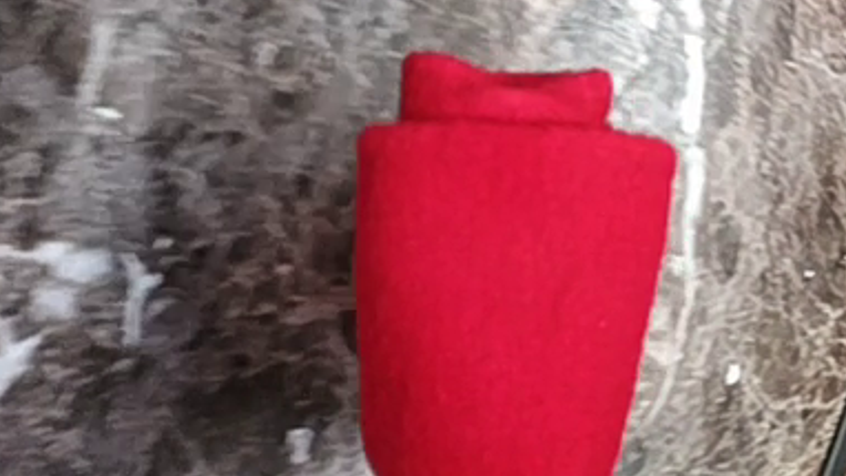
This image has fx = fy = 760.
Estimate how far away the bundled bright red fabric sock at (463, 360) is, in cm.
8.2
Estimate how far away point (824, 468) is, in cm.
18.5
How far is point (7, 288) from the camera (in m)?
0.13
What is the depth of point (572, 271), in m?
0.07
